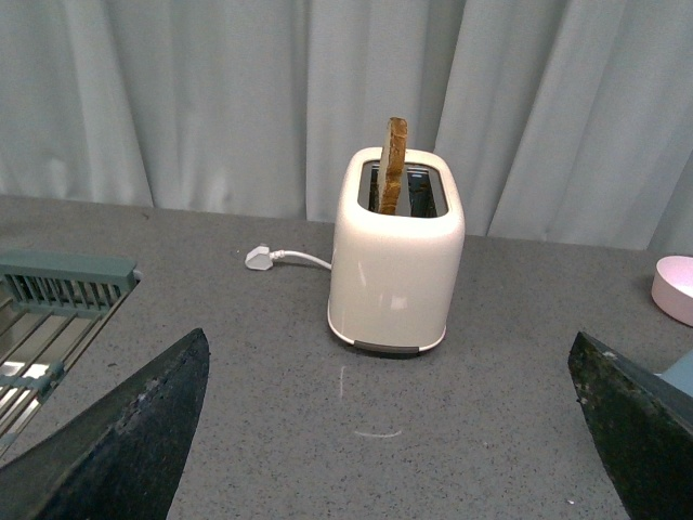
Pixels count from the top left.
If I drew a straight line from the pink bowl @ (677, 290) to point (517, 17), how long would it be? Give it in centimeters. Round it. 41 cm
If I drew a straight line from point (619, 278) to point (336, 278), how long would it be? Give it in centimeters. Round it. 46 cm
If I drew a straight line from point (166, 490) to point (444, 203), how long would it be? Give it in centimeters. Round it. 39 cm
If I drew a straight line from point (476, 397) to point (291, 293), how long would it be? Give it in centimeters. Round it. 26 cm
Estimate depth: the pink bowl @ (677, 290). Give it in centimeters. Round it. 55 cm
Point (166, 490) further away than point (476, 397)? No
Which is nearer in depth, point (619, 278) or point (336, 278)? Point (336, 278)
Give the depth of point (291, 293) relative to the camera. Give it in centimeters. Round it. 57 cm
